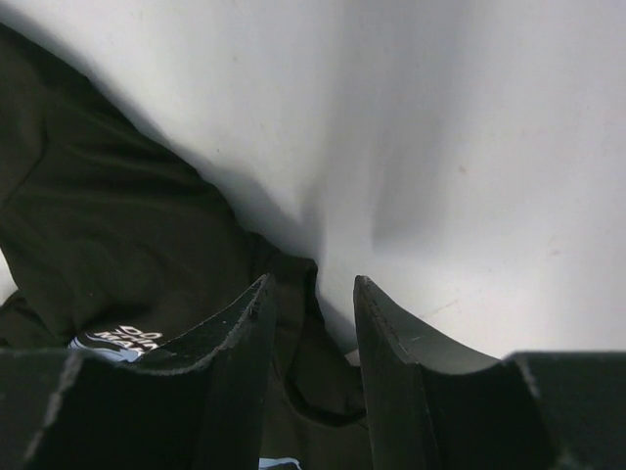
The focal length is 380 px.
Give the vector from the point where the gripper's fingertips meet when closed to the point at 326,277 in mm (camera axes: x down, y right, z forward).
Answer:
(2, 5, 32)

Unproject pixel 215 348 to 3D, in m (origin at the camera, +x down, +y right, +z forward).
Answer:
(0.023, -0.021, 0.078)

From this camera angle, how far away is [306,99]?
5.35 inches

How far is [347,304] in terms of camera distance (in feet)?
0.614

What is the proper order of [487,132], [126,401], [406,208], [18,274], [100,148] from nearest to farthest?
[126,401] < [487,132] < [406,208] < [100,148] < [18,274]

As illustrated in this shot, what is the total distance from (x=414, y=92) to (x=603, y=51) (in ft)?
0.166

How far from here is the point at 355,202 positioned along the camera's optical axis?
15.3 centimetres

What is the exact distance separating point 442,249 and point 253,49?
102mm

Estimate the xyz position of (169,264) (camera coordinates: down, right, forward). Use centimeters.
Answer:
(1.4, -7.7, 19.8)

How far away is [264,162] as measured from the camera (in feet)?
0.513

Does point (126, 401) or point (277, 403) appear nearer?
point (126, 401)

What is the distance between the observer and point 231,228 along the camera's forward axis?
0.167 metres

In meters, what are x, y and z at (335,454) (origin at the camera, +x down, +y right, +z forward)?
(0.150, 0.013, 0.262)

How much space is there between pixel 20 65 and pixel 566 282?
235 millimetres

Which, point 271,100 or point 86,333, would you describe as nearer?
point 271,100

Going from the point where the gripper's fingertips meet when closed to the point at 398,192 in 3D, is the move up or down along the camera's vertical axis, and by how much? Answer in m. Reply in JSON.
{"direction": "up", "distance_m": 0.034}

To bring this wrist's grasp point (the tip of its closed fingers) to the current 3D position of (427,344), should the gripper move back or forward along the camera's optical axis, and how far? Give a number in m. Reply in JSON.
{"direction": "back", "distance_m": 0.069}

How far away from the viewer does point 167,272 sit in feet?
0.665

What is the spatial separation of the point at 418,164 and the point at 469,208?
2.5cm

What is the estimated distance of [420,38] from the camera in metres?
0.114

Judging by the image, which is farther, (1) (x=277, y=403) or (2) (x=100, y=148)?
(1) (x=277, y=403)

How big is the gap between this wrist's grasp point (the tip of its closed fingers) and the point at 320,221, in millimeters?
28

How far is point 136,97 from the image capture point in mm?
159

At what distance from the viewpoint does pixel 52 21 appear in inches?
5.96

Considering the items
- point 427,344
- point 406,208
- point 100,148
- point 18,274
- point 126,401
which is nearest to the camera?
point 126,401

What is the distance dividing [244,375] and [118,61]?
5.43 inches

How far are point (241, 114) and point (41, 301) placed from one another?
8.33 inches
